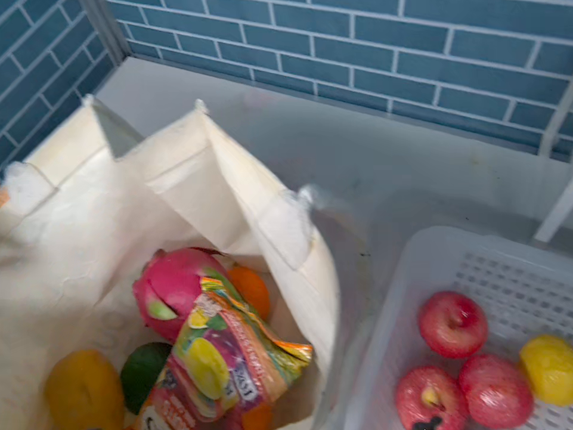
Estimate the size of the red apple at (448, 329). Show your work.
True span ≈ 6.0 cm
Opposite edges: (430, 348), (475, 303)
Span in pixels = √((475 - 430)² + (348 - 303)²) = 64 px
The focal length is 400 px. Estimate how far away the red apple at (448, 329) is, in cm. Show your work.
Depth = focal length × true span / span in pixels = 400 × 6.0 / 64 = 37.5 cm
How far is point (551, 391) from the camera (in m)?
0.356
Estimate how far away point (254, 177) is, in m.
0.249
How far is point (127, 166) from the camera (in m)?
0.287
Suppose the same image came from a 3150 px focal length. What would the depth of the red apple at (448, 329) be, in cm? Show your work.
Depth = focal length × true span / span in pixels = 3150 × 6.0 / 64 = 295.3 cm
